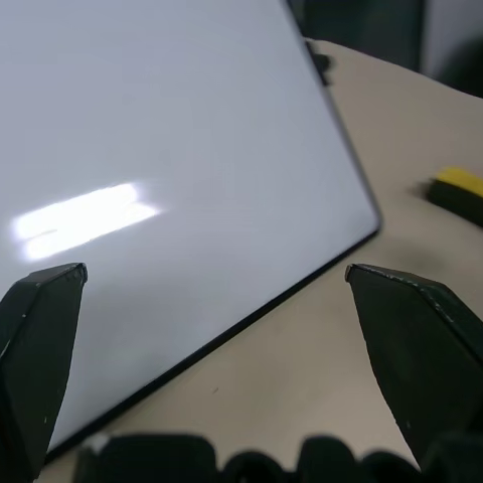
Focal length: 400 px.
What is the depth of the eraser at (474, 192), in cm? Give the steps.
Real span ≈ 3.3 cm
Edges: (463, 216), (481, 179)
Span in pixels = sqrt((481 - 463)^2 + (216 - 179)^2) = 41 px
Distance from the camera = focal length * real span / span in pixels = 400 * 3.3 / 41 = 32.2 cm
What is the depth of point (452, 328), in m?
0.066
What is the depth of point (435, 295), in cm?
7.3
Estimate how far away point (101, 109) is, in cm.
18.9
